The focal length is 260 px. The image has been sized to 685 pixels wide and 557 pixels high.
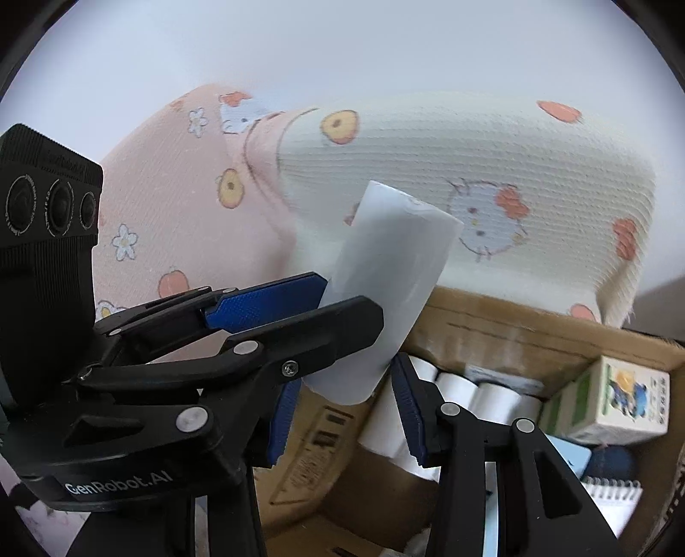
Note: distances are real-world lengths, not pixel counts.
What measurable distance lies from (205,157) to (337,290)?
0.439 metres

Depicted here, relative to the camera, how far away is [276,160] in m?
0.392

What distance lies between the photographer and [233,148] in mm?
407

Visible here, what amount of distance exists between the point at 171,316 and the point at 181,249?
35.0cm

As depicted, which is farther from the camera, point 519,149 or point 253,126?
point 253,126

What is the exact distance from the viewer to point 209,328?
112 millimetres

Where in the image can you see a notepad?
(617, 501)

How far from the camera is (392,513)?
0.221 metres

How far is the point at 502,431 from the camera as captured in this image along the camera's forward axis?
65 mm

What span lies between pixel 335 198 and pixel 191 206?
0.251 m

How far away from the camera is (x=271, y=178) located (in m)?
0.424

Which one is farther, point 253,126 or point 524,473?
point 253,126

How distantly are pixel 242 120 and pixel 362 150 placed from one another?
0.880ft

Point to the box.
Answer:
[513, 338]

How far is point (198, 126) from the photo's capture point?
14.07 inches

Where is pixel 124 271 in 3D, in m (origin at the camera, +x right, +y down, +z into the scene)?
(-0.347, -0.030, 0.308)

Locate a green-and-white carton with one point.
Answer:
(617, 398)

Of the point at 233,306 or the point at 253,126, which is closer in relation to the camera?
the point at 233,306

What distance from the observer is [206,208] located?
1.320 ft

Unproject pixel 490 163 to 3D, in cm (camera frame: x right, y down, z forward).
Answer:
(16.2, -14.0, 23.1)
